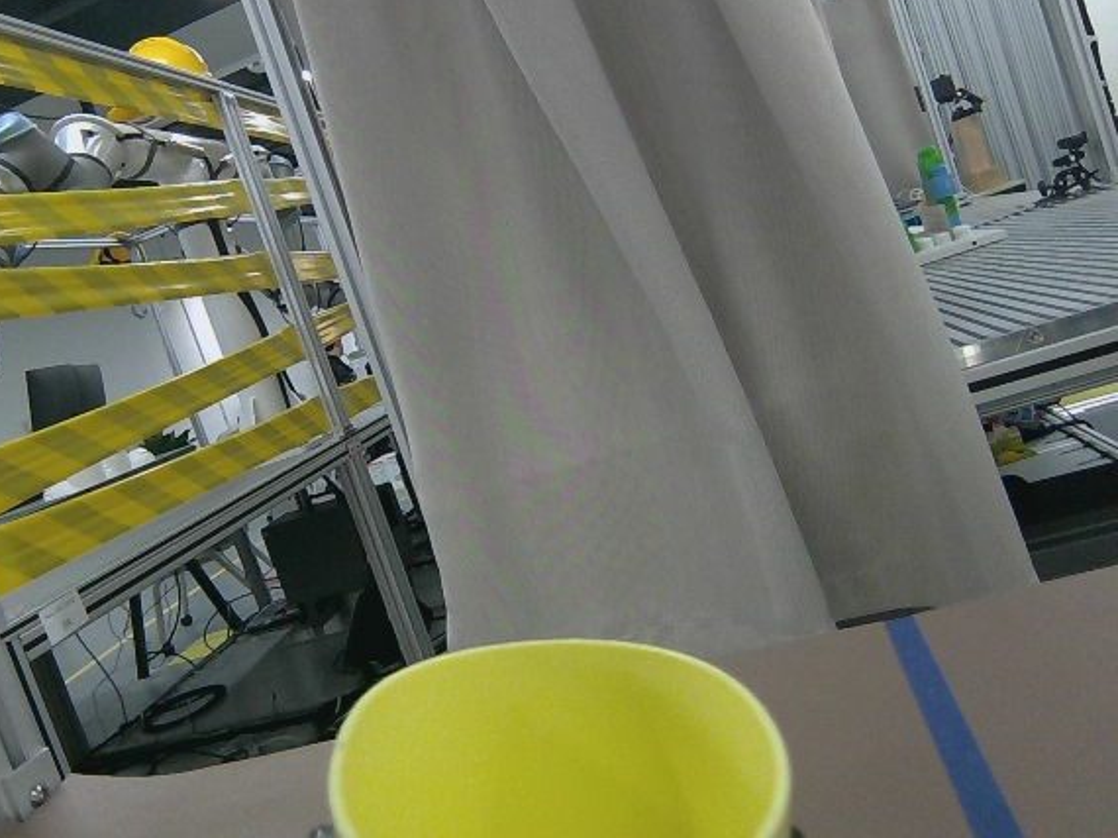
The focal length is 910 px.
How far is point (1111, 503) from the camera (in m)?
1.093
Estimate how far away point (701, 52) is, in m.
0.845
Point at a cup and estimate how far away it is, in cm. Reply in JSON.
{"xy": [522, 738], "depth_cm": 17.7}
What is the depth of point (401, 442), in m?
0.982
